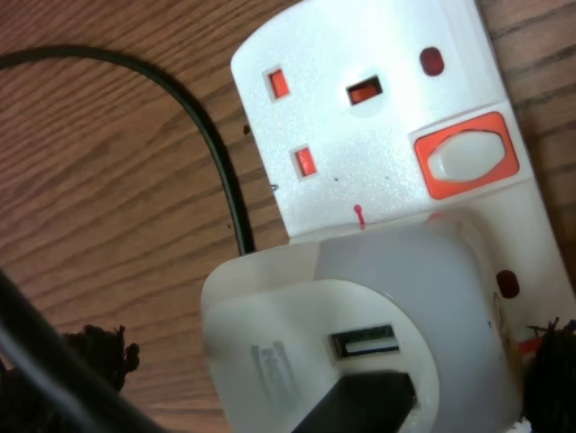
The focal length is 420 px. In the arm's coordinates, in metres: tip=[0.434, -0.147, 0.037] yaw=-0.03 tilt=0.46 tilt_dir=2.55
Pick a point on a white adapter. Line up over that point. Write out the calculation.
White adapter: pixel (377, 102)
Going straight down, the gripper lands at: (330, 351)
Error right in the image ~ 0.002 m
Error up in the image ~ 0.055 m
Image right, in the arm's axes = (cos(yaw), sin(yaw)) = (cos(-0.03), sin(-0.03)) = (1.000, -0.030)
Image up, in the arm's axes = (-sin(yaw), cos(yaw)) = (0.030, 1.000)
Move = error right * image right + error up * image up = 0.002 * (1.000, -0.030) + 0.055 * (0.030, 1.000) = (0.004, 0.055) m
Goal = tip + move = (0.434, -0.147) + (0.004, 0.055) = (0.438, -0.092) m
Distance to move = sqrt(0.004**2 + 0.055**2) = 0.055 m
Already lined up (within 0.02 m)? 0.055 >= 0.02, so no
